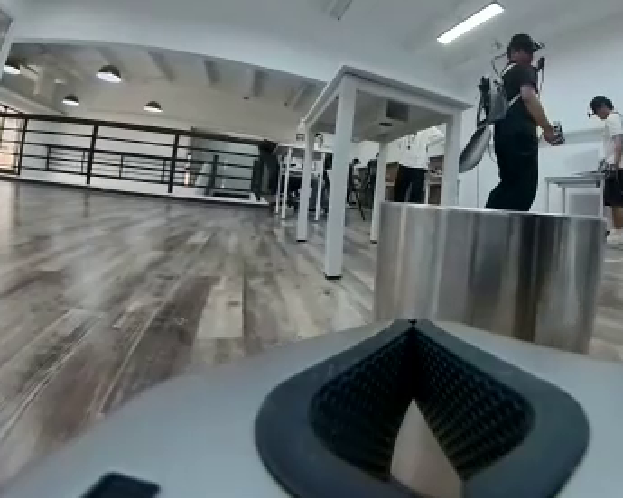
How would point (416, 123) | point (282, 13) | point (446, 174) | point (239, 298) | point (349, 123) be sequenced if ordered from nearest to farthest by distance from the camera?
1. point (239, 298)
2. point (349, 123)
3. point (446, 174)
4. point (416, 123)
5. point (282, 13)

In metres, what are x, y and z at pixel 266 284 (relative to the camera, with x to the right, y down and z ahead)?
(-0.145, 0.113, 0.930)

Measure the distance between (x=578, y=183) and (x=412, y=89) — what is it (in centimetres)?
291.9

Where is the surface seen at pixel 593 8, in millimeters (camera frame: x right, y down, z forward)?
(3392, -3089, 1364)

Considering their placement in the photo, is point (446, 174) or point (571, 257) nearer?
point (571, 257)

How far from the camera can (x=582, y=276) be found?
13.7 centimetres

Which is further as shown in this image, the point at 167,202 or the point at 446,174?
the point at 167,202

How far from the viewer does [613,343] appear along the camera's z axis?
0.361 meters

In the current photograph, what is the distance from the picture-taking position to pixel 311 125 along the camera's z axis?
1.511 m

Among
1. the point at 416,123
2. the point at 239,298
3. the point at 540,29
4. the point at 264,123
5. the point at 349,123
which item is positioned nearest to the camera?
the point at 239,298

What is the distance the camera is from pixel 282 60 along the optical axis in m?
3.747

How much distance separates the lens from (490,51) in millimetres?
3281

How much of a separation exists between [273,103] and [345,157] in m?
5.547

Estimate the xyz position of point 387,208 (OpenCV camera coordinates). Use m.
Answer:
(0.067, -0.036, 0.238)

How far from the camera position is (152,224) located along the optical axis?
71.06 inches

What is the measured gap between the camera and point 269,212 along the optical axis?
11.762 feet

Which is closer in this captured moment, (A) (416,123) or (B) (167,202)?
(A) (416,123)

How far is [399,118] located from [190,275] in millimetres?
991

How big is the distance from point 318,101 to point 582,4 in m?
4.062

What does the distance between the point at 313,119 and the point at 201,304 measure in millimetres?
1147

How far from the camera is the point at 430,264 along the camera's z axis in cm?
19.3

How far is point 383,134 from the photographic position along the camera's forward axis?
1.526m

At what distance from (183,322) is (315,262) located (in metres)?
0.693
